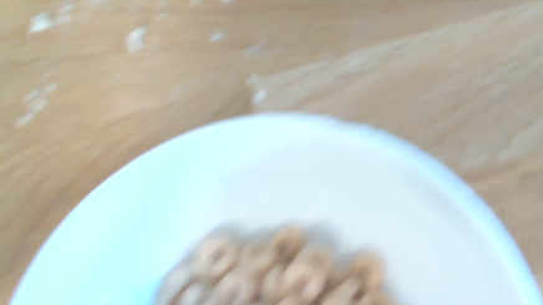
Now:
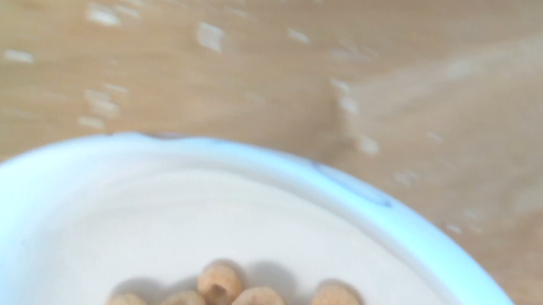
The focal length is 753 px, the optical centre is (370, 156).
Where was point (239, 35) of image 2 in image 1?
[163, 36]
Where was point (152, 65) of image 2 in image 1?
[86, 64]
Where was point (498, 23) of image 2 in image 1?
[388, 20]
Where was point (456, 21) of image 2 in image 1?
[352, 20]
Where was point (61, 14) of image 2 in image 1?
[5, 21]
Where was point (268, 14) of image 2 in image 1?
[188, 17]
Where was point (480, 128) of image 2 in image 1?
[373, 112]
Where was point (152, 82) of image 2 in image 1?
[86, 79]
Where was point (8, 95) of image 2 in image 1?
out of view
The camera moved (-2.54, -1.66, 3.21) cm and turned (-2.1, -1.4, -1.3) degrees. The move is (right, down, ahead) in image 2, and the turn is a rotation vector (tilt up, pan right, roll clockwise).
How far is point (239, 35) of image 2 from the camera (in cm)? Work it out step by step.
Match in image 1: (163, 36)
Lens distortion: small
Corrected for the turn = (163, 36) rotated by (2.1, 1.4, 1.3) degrees = (184, 4)
Parallax in x = 184 − 239 = -55 px
Pixels from centre = 184 − 370 = -186 px
Depth = (focal length × move right − pixels from centre × move ahead) / parallax = (753 × (-2.54) − (-186) × 3.21) / (-55) = (-1912.62 − (-597.06)) / (-55) = -1315.56 / (-55) = 23.9 cm
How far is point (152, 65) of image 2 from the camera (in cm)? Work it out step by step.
Match in image 1: (86, 64)
Lens distortion: small
Corrected for the turn = (86, 64) rotated by (2.1, 1.4, 1.3) degrees = (108, 31)
Parallax in x = 108 − 152 = -44 px
Pixels from centre = 108 − 370 = -262 px
Depth = (focal length × move right − pixels from centre × move ahead) / parallax = (753 × (-2.54) − (-262) × 3.21) / (-44) = (-1912.62 − (-841.02)) / (-44) = -1071.6 / (-44) = 24.4 cm
